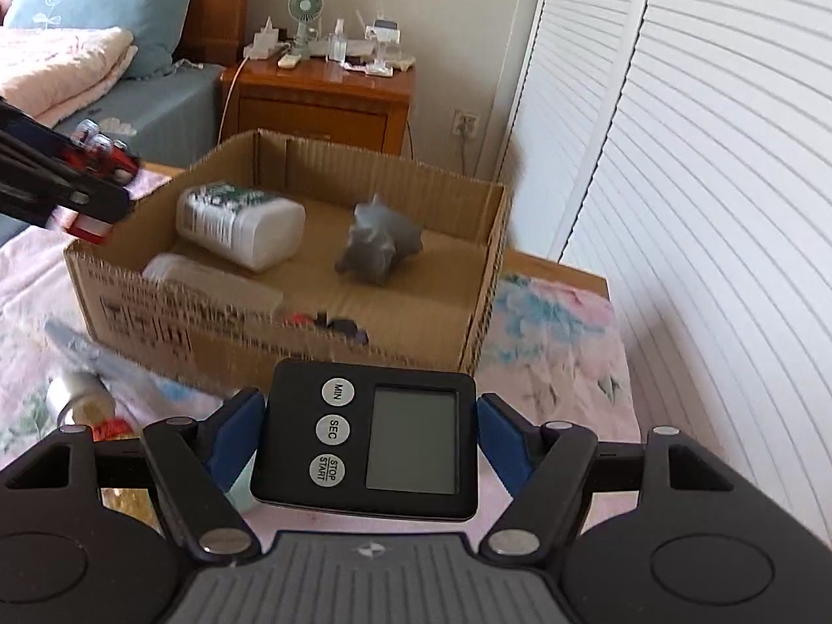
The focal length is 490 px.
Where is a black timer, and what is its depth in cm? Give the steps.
Position in the image: (353, 439)
Edges: (262, 431), (477, 450)
Size in the image = √((477 - 262)² + (450 - 431)²) = 216 px
Real size ≈ 5.6 cm
Distance from the camera = focal length · real size / size in the image = 490 · 5.6 / 216 = 12.7 cm
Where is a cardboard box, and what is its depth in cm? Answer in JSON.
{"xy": [429, 318], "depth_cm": 34.3}
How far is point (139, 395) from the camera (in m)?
0.227
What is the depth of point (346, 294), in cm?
35.4
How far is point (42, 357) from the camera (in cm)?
28.3
